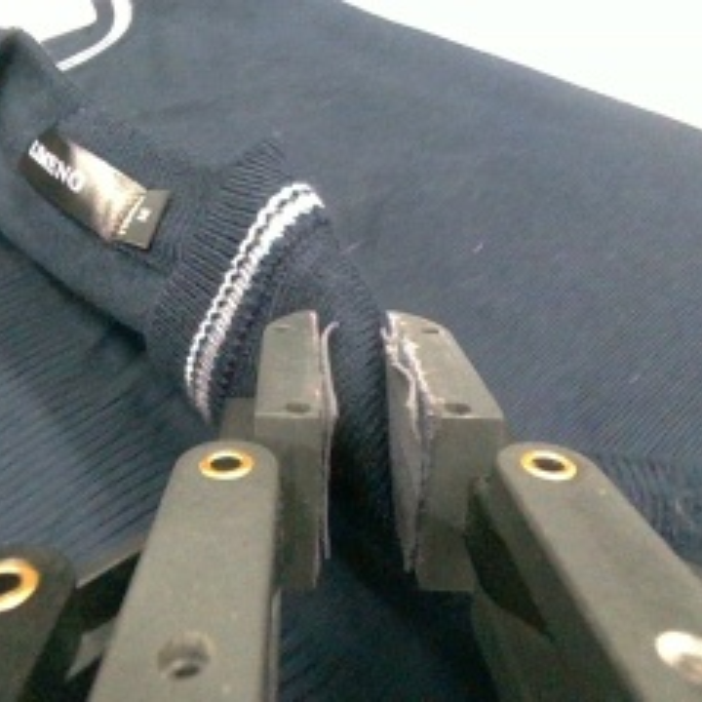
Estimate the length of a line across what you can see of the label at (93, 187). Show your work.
Physical size ~ 1.8 cm
Edges: (76, 219), (107, 163)
Apparent size = sqrt((107 - 76)**2 + (219 - 163)**2) = 64 px
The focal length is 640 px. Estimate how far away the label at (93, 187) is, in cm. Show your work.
Distance = focal length * physical size / apparent size = 640 * 1.8 / 64 = 18.0 cm
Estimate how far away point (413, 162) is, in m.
0.27
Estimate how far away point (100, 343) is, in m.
0.20
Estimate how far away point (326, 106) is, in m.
0.31
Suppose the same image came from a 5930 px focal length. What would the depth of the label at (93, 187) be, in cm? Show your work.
Distance = focal length * physical size / apparent size = 5930 * 1.8 / 64 = 166.8 cm
